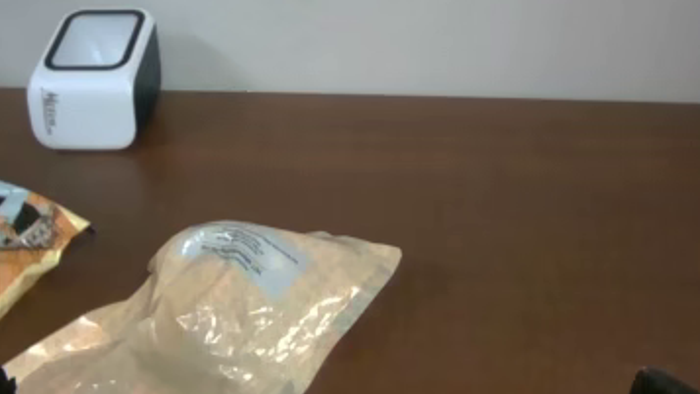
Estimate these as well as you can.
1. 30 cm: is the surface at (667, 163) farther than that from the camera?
yes
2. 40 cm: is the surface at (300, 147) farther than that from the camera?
yes
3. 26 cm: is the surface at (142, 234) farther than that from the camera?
yes
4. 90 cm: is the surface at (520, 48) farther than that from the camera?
no
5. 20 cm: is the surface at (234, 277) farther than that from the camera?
yes
